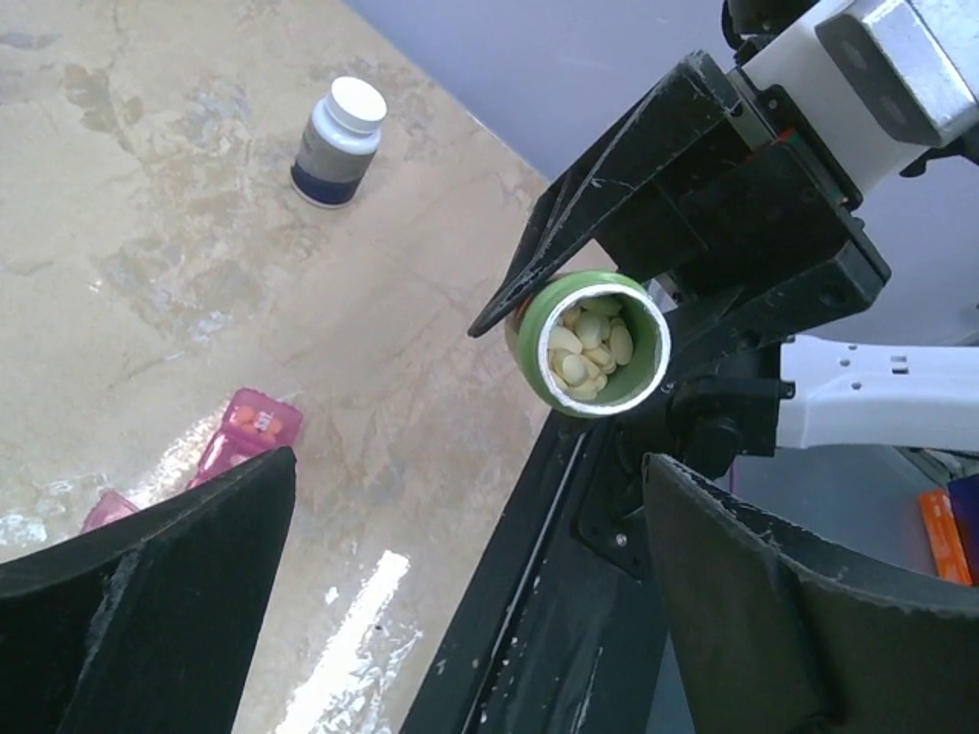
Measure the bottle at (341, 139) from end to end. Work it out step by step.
Actual span ≈ 9.4 cm
Opposite edges: (315, 204), (364, 82)
Span in pixels = √((364 − 315)² + (204 − 82)²) = 131 px
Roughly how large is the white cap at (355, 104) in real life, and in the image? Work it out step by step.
Actual span ≈ 3.6 cm
Opposite edges: (330, 92), (382, 118)
Span in pixels = √((382 − 330)² + (118 − 92)²) = 58 px
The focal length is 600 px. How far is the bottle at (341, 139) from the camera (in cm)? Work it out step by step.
Distance from the camera = focal length × actual span / span in pixels = 600 × 9.4 / 131 = 43.1 cm
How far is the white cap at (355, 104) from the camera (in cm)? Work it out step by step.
Distance from the camera = focal length × actual span / span in pixels = 600 × 3.6 / 58 = 37.2 cm
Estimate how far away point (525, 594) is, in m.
0.40
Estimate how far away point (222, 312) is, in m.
0.37
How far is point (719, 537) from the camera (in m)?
0.10
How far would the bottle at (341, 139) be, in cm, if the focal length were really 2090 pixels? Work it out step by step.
Distance from the camera = focal length × actual span / span in pixels = 2090 × 9.4 / 131 = 150.0 cm
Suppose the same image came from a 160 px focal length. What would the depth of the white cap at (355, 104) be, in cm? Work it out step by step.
Distance from the camera = focal length × actual span / span in pixels = 160 × 3.6 / 58 = 9.9 cm
